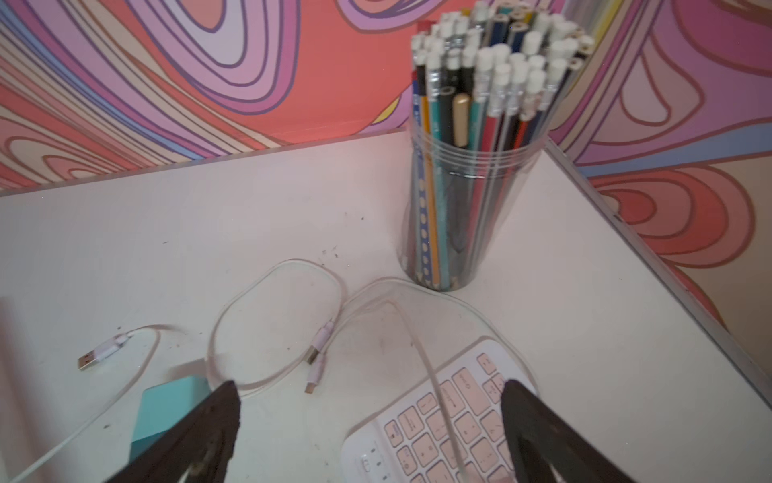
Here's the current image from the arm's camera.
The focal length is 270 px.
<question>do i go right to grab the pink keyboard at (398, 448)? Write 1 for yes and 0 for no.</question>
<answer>1</answer>
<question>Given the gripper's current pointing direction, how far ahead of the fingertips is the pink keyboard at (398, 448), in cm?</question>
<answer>4.8</answer>
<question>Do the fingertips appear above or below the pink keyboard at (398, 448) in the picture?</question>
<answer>above</answer>
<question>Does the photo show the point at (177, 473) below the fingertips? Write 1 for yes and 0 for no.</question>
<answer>1</answer>
